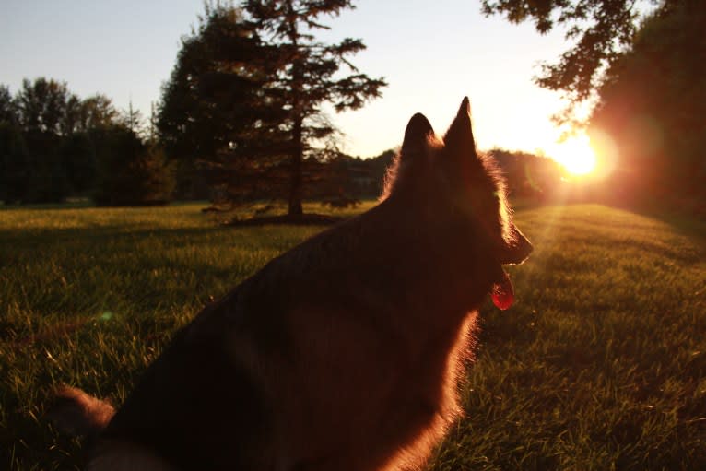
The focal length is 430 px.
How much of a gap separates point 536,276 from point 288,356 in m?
6.55

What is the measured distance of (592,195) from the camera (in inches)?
1964

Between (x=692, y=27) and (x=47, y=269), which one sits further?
(x=692, y=27)

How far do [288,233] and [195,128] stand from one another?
29.3 metres

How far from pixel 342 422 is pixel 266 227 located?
1196 cm

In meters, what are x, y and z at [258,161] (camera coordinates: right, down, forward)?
(-3.30, -2.57, 14.98)

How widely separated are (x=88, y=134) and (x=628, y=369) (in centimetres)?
6968

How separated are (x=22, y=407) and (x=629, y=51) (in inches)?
1521

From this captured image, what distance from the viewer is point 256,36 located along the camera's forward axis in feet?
48.1

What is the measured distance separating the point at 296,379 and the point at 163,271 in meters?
5.01

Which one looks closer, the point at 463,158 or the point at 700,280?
the point at 463,158

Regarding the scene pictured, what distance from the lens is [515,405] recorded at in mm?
3078

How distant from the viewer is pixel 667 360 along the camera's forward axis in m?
3.87

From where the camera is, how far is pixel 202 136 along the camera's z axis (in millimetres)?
36438

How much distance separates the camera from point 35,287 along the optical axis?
485cm

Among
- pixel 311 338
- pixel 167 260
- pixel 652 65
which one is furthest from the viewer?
pixel 652 65

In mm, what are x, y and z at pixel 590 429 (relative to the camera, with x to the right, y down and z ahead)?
(1589, 1296, 2873)

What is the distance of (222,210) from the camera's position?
1510cm

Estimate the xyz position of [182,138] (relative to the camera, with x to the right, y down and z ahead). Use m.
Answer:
(-15.52, -8.78, 38.94)

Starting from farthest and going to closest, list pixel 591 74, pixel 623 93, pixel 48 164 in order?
pixel 48 164 → pixel 623 93 → pixel 591 74

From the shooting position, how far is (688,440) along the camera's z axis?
9.03 feet

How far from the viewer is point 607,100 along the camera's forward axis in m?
36.5
